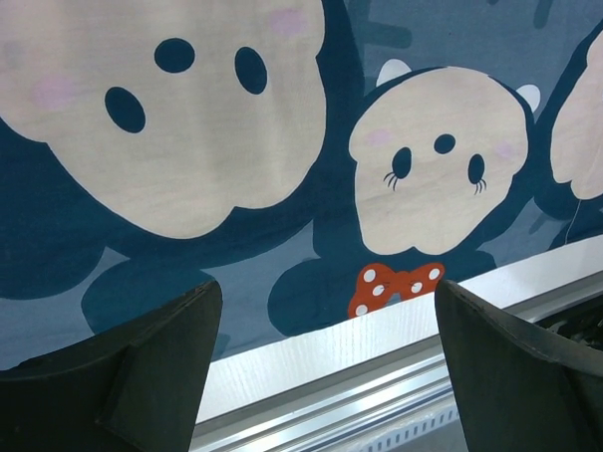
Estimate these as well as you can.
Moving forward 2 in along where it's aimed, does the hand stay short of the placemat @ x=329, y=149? Yes.
